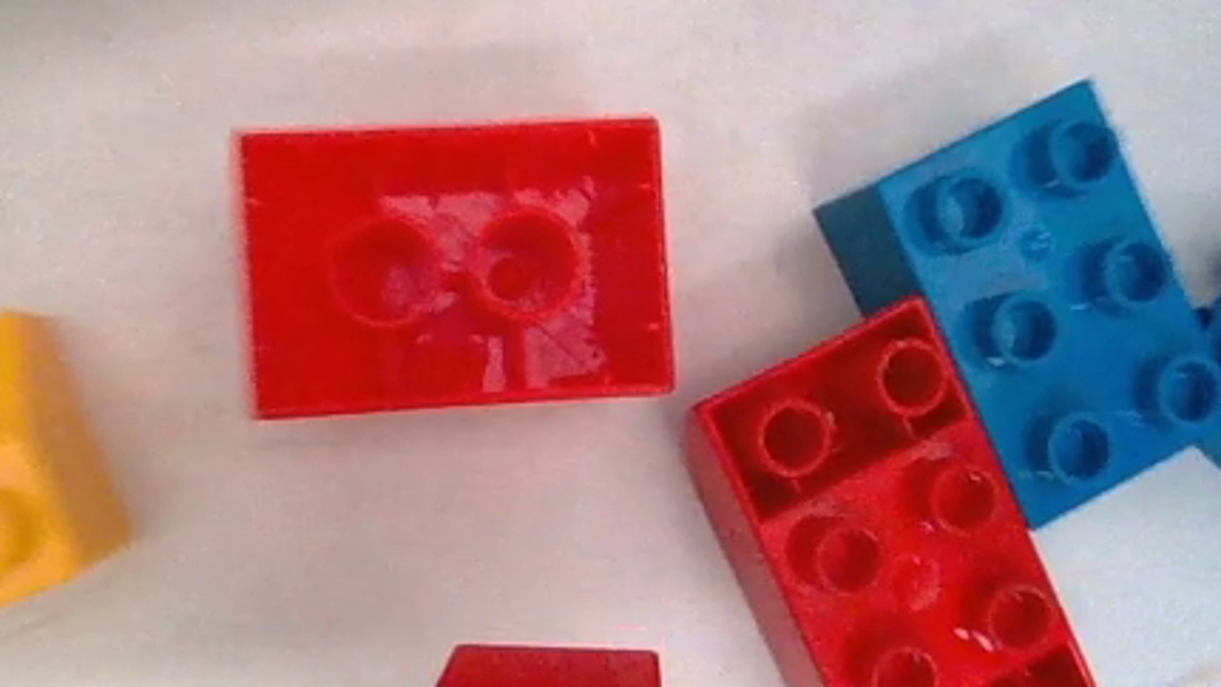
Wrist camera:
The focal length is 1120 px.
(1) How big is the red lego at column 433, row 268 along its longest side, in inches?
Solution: 1.8 inches
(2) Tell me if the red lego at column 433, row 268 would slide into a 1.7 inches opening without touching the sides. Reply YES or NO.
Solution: YES
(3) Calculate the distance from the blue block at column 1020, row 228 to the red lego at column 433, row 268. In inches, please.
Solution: 2.9 inches
